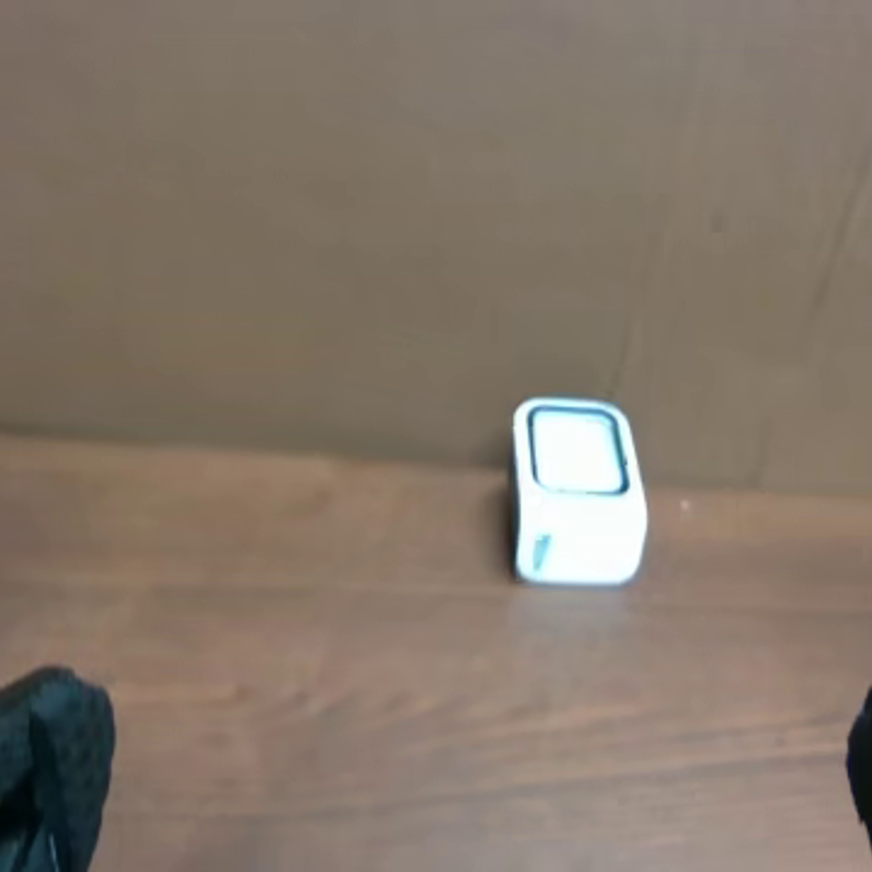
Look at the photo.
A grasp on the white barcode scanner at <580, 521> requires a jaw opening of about 0.090m.
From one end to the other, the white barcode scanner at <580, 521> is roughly 0.139m.
